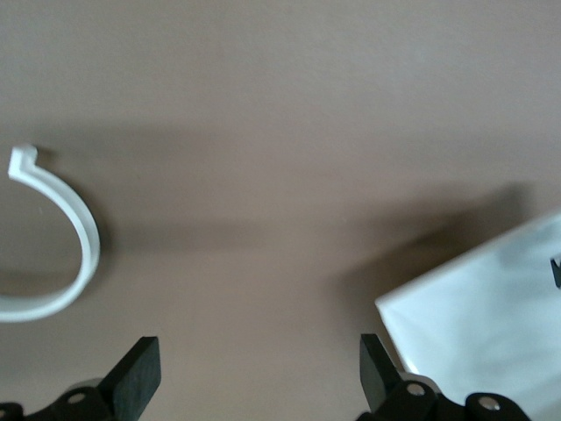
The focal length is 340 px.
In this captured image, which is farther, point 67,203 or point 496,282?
point 496,282

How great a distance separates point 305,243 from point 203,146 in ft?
0.490

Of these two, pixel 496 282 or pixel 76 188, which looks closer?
pixel 76 188

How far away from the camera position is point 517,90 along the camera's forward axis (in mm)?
349

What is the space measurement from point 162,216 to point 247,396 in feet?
0.883

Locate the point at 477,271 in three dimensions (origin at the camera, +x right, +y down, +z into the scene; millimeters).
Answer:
(209, 62, 364)

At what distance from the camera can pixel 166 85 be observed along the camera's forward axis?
0.303 m

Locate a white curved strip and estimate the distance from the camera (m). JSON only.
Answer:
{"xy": [83, 237], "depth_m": 0.320}

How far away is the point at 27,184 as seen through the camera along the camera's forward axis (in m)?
0.316

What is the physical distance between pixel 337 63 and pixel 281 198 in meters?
0.141

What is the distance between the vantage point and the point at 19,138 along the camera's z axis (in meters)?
0.302

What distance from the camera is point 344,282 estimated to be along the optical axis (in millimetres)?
404

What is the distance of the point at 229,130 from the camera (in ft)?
1.063

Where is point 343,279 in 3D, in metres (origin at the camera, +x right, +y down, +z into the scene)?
(0.071, 0.077, 0.402)

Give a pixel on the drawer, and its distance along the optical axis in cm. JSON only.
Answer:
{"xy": [473, 316], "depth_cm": 37.9}

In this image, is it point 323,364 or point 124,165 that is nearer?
point 124,165

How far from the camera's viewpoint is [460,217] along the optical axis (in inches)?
15.49

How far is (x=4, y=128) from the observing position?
29.8 cm

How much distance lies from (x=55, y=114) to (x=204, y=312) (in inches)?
9.80
